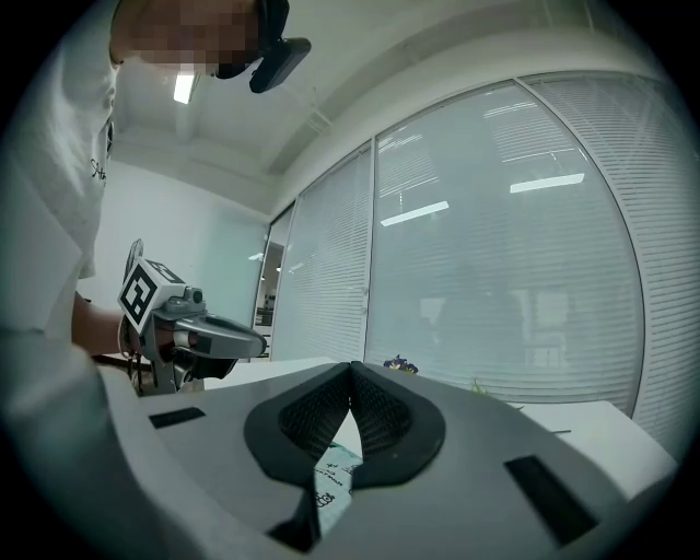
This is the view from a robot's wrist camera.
which is deeper pixel 272,188 or pixel 301,236
Answer:
Pixel 272,188
which is deeper pixel 255,264 or pixel 477,259
Answer:
Pixel 255,264
which is deeper pixel 342,199 or pixel 475,346
Answer:
Pixel 342,199
Pixel 377,236 is how far from the camera?
Answer:
82.1 centimeters
Please determine how far apart pixel 377,236 and pixel 272,188 are.
Answer:
261.6 centimeters
